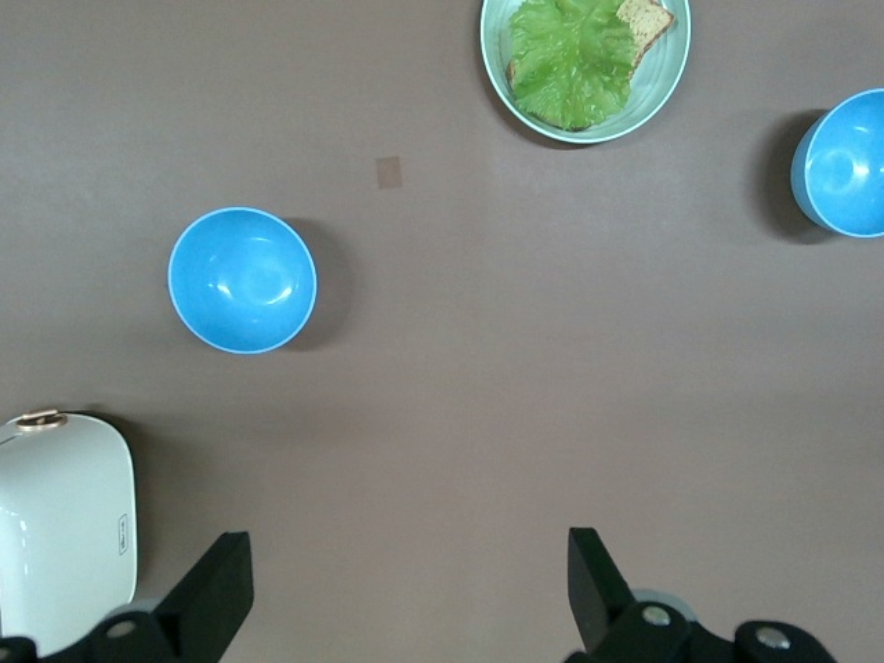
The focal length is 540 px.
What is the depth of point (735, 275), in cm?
56.0
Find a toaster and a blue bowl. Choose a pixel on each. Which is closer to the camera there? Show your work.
Toaster: pixel (69, 537), depth ≈ 46.0 cm
Blue bowl: pixel (241, 268), depth ≈ 52.8 cm
Comparison: 46.0 < 52.8
Answer: toaster
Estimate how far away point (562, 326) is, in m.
0.562
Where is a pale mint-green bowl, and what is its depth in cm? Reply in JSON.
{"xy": [655, 79], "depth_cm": 51.6}
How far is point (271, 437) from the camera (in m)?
0.569
